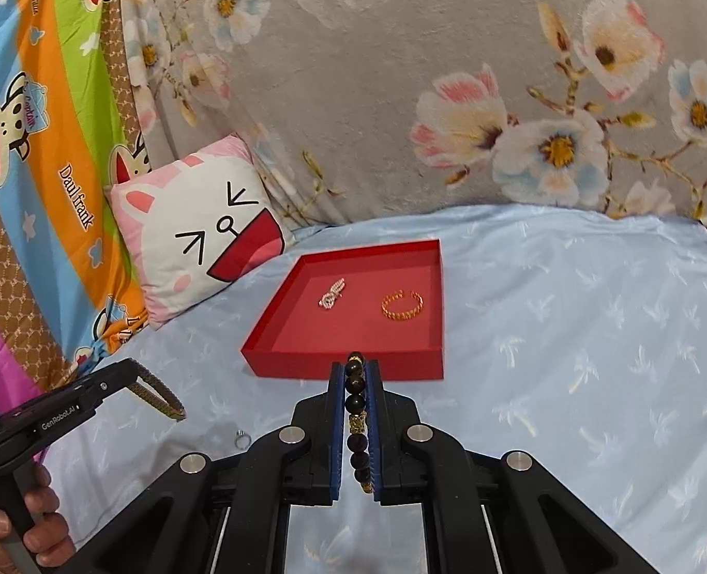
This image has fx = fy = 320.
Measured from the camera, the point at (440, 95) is 44.3 cm away.
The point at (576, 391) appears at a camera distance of 26.0 cm.
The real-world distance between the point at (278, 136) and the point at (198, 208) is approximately 22.4 cm.
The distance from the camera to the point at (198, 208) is 58.5 cm.
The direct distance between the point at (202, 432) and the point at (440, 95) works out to 60.0 cm.
